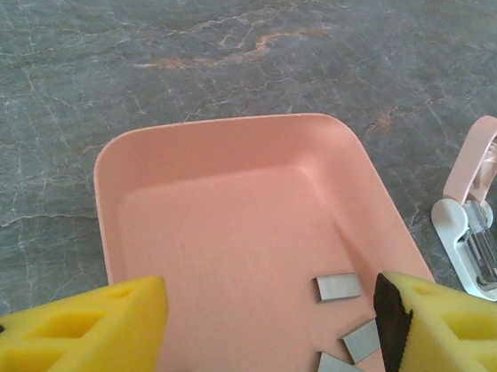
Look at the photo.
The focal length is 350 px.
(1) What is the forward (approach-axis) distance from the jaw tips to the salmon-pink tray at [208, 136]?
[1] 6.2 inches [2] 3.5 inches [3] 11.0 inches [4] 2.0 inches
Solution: 2
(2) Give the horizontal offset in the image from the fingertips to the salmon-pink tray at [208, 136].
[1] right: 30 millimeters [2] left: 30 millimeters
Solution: 2
